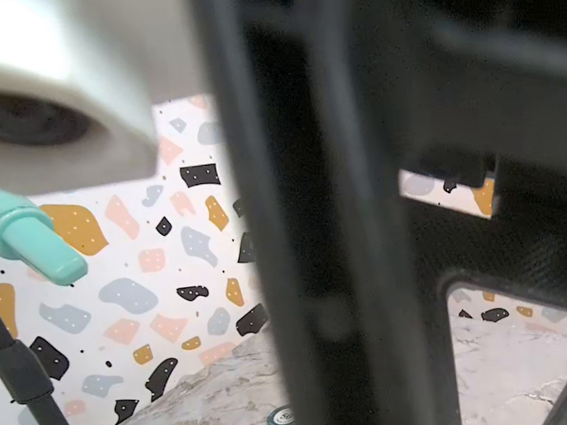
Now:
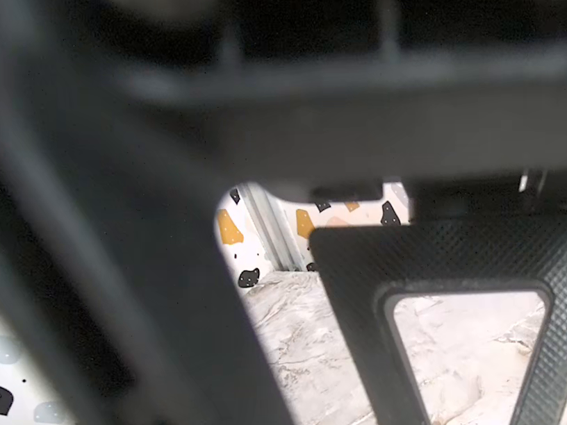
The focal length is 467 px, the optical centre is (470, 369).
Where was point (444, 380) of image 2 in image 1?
[471, 424]
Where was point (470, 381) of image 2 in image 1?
out of view
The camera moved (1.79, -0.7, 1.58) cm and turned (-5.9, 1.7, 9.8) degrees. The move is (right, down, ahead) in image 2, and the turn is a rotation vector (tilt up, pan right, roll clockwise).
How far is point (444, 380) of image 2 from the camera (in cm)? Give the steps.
In image 1: (471, 424)
Lens distortion: small
With the camera's turn undone = (471, 424) rotated by (5.9, -1.7, -9.8) degrees = (462, 376)
Shift in x = 462 - 444 = 18 px
Pixels from centre = 462 - 470 = -8 px
Depth = (focal length * move right - pixels from centre * move ahead) / shift = (467 * 1.79 - (-8) * 1.58) / 18 = (835.93 - (-12.64)) / 18 = 848.57 / 18 = 47.1 cm
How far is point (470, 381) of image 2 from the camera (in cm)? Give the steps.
In image 1: out of view, so can't triangulate
Estimated depth ~ 46.6 cm
